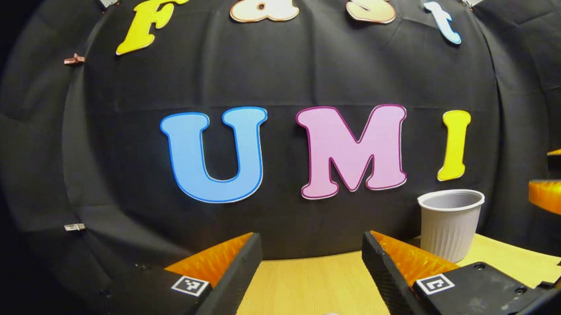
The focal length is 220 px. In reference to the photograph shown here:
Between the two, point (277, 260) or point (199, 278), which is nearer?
point (199, 278)

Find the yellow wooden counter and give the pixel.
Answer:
(294, 301)

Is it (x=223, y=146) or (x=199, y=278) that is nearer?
(x=199, y=278)

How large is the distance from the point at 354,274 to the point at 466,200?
518 millimetres

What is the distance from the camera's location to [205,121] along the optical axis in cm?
60.6

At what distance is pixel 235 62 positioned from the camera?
59.2cm

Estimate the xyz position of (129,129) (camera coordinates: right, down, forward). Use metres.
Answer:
(-0.556, -0.095, 0.629)

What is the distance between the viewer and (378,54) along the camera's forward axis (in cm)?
58.4

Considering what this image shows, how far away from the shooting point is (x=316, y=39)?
57.7 cm

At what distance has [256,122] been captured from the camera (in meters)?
0.601

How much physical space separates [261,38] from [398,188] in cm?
73.5

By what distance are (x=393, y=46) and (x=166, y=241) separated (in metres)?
1.184

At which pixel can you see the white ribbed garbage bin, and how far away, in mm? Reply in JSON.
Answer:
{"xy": [450, 224], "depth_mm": 459}

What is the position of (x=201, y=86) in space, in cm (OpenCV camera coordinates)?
(-25.2, -24.6, 60.1)

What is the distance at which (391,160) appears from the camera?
621 millimetres

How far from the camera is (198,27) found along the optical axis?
578mm

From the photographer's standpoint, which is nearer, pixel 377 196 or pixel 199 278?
pixel 199 278

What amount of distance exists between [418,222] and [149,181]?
3.314ft

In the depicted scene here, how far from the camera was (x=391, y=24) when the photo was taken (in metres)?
0.572
